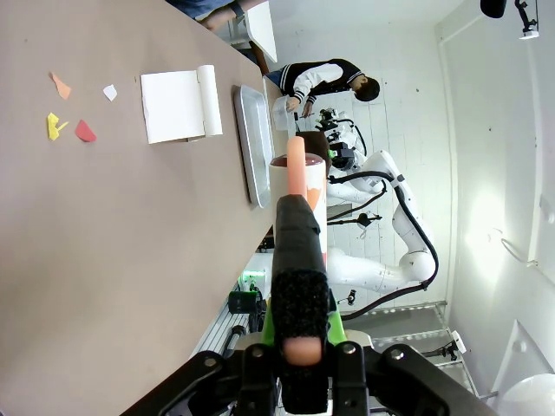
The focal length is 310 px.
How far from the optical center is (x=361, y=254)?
160.81 inches

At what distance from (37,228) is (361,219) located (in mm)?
2659

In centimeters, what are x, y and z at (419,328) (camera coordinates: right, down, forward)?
(189.1, 155.5, 372.3)

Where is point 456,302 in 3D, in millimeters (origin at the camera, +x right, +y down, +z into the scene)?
(2362, 1182, 3583)

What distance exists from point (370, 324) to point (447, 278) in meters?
1.264

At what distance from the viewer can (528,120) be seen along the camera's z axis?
1.790 metres

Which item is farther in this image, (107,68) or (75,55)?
(107,68)

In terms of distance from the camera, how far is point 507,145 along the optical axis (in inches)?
85.62

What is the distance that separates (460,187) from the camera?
340.5 centimetres

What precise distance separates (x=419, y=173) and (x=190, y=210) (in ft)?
12.302

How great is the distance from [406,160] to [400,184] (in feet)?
9.482

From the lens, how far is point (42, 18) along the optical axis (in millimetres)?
202

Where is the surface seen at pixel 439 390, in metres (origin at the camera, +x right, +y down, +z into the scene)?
(0.047, 0.052, 0.073)

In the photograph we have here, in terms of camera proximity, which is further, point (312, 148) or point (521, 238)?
point (521, 238)

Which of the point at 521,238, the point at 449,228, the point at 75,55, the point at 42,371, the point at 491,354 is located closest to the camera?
the point at 42,371

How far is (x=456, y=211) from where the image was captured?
11.729 ft

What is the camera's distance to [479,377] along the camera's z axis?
2643mm

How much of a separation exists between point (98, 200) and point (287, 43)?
3.967 m

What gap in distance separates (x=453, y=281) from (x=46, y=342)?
14.497 feet

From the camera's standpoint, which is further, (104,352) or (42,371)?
(104,352)

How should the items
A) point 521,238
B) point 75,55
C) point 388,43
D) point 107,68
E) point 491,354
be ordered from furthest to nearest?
point 388,43
point 491,354
point 521,238
point 107,68
point 75,55

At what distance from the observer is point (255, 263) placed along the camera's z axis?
1156 millimetres

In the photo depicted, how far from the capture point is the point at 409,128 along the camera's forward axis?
359.6 centimetres
